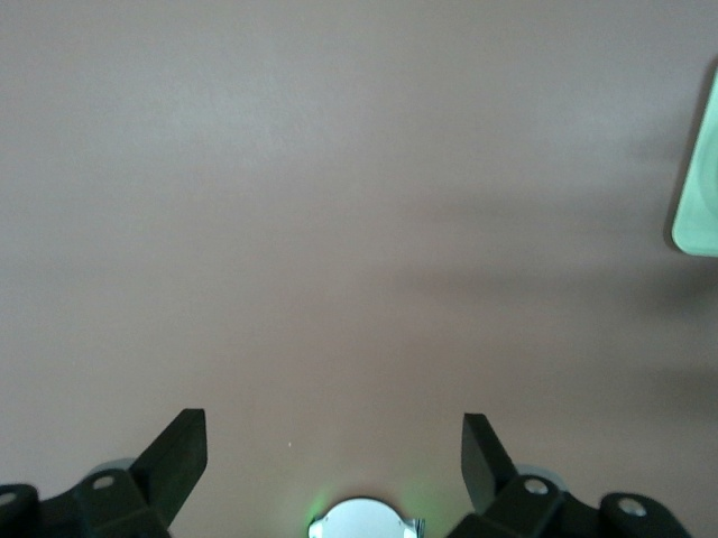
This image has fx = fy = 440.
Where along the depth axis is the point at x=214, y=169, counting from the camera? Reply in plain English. Approximately 60.6 cm.
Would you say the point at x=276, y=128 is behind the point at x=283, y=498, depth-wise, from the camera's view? No.
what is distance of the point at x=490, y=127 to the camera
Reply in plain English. 57.9 cm.
